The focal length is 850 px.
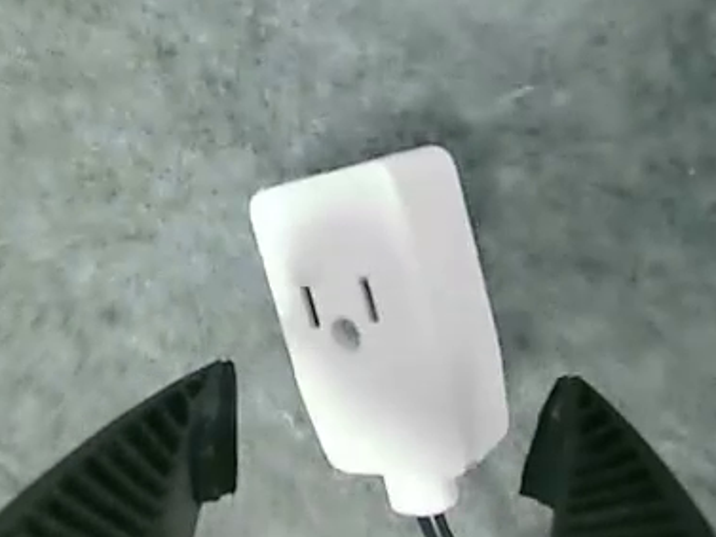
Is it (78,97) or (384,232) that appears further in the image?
(78,97)

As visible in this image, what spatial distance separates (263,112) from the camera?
15.1cm

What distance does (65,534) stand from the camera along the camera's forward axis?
0.298ft

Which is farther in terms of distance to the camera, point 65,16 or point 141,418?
point 65,16

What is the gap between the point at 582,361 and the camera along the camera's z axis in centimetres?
15.6

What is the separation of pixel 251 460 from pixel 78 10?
8.7cm

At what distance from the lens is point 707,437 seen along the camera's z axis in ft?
0.518

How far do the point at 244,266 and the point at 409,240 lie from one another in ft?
0.133

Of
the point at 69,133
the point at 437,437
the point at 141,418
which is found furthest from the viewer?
the point at 69,133

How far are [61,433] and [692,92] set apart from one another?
12.9 cm

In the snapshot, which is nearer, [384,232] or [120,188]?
[384,232]

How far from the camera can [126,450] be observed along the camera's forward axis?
0.104m

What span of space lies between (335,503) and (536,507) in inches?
1.45

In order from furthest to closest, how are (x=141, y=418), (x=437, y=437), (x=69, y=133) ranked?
(x=69, y=133), (x=437, y=437), (x=141, y=418)

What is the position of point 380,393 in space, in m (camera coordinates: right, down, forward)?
(0.004, 0.019, 0.133)

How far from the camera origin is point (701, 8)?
14.8 centimetres

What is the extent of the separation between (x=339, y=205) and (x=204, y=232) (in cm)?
3.5

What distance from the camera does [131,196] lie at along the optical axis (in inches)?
6.02

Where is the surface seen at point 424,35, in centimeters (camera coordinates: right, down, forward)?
(1.1, -4.1, 14.9)

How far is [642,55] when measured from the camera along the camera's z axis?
14.9 centimetres

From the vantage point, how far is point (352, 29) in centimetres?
14.9

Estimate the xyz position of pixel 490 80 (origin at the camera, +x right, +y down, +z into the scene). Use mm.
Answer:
(23, -33, 150)
